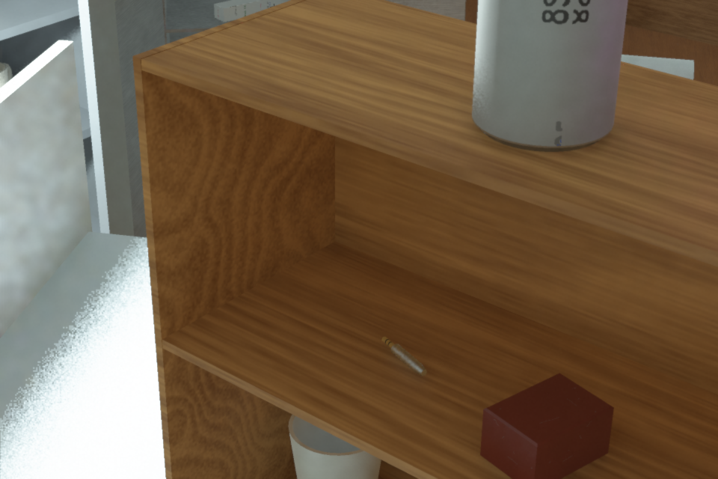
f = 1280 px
(1) Quick check: how far is the plug @ [405, 357] from pixel [665, 438], in centimeters? Roughly is fine.
Solution: 17 cm
(2) Give an estimate of the distance between pixel [454, 196] and pixel [452, 358]. In centimeters, please. Roughly is fine.
Solution: 12 cm
(3) How far is the block @ [546, 430] from where the picture was taken, in centimeters? Roughly is fine.
Solution: 71 cm
